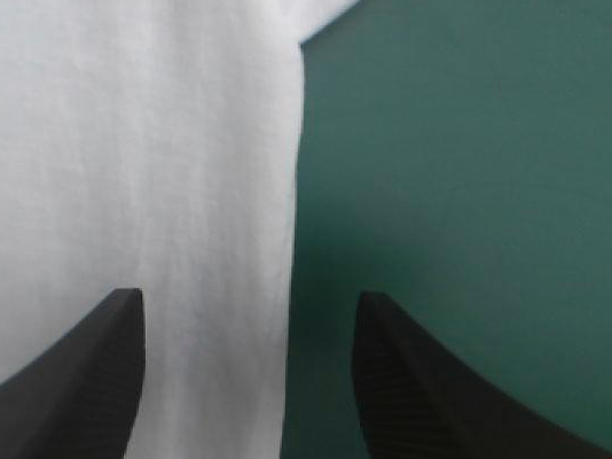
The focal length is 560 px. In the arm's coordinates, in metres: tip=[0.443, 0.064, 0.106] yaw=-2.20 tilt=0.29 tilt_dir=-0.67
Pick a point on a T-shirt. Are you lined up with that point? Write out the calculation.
T-shirt: pixel (75, 130)
Where the gripper would land: (248, 304)
Offset right in the picture ≈ -0.043 m
Offset up in the picture ≈ 0.043 m
Picture right, in the arm's axes = (cos(yaw), sin(yaw)) = (cos(-2.20), sin(-2.20)) = (-0.589, -0.808)
Picture up, in the arm's axes = (-sin(yaw), cos(yaw)) = (0.808, -0.589)
Move = offset right × picture right + offset up × picture up = -0.043 × (-0.589, -0.808) + 0.043 × (0.808, -0.589) = (0.060, 0.009) m
Goal = tip + move = (0.443, 0.064) + (0.060, 0.009) = (0.503, 0.073) m
Length of the move = √(0.060² + 0.009²) = 0.061 m
Lined up (within 0.02 m)? 0.061 ≥ 0.02, so no
